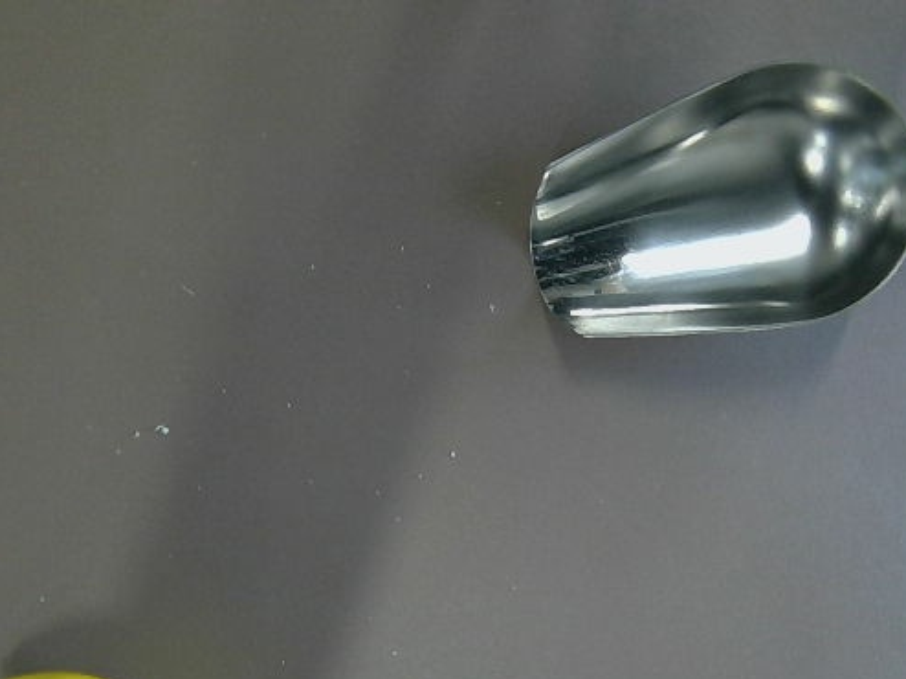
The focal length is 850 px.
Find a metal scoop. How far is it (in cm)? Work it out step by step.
Pixel: (756, 202)
Endpoints: (791, 64), (876, 289)
Size in the image = sqrt((876 - 791)^2 + (289 - 64)^2) = 241 px
True size: about 8.9 cm
Depth = focal length * true size / size in the image = 850 * 8.9 / 241 = 31.4 cm
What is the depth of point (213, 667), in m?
0.35
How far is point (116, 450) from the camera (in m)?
0.35
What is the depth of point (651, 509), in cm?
35.8
